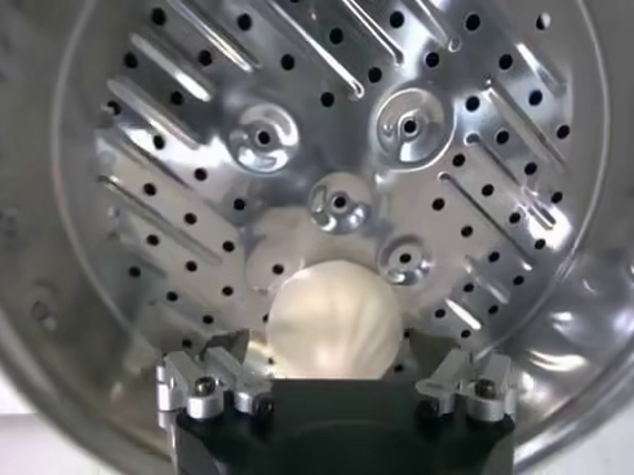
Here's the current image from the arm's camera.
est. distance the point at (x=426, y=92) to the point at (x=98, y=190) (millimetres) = 167
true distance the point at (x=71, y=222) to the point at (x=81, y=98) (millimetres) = 61
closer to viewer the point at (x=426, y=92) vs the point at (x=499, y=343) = point at (x=426, y=92)
